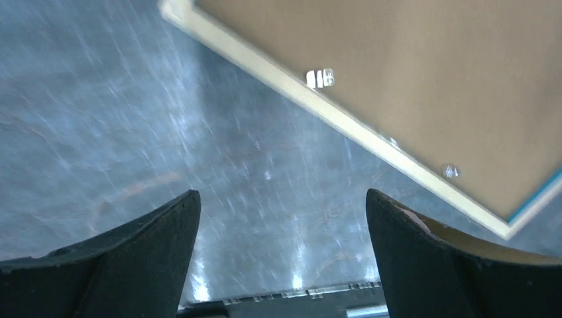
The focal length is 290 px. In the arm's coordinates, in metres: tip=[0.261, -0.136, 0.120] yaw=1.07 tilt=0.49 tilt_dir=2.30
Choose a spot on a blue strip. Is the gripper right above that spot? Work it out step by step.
Blue strip: pixel (547, 185)
Spot straight below the gripper: (259, 130)
Offset right in the image ≈ 0.345 m
Offset up in the image ≈ -0.091 m
Image right, in the arm's axes = (cos(yaw), sin(yaw)) = (cos(1.07), sin(1.07)) = (0.480, 0.877)
Image up, in the arm's axes = (-sin(yaw), cos(yaw)) = (-0.877, 0.480)
Move = offset right * image right + offset up * image up = 0.345 * (0.480, 0.877) + (-0.091) * (-0.877, 0.480) = (0.245, 0.259) m
New position = tip + move = (0.261, -0.136) + (0.245, 0.259) = (0.506, 0.123) m
Length of the move = sqrt(0.245^2 + 0.259^2) = 0.357 m
Lined up (within 0.02 m)? 0.357 >= 0.02, so no
